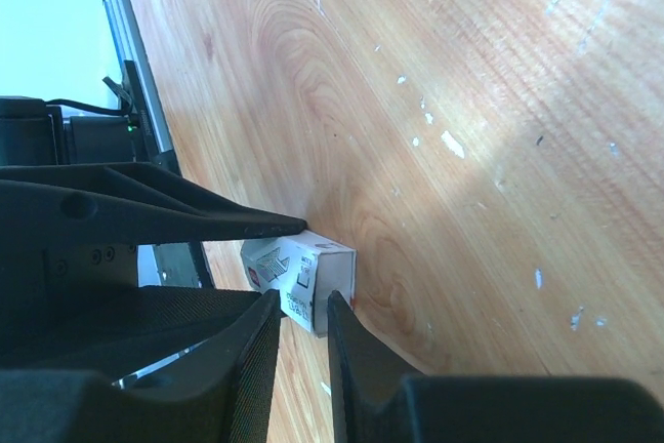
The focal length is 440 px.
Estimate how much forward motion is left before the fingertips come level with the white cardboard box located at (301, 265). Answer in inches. 0.5 inches
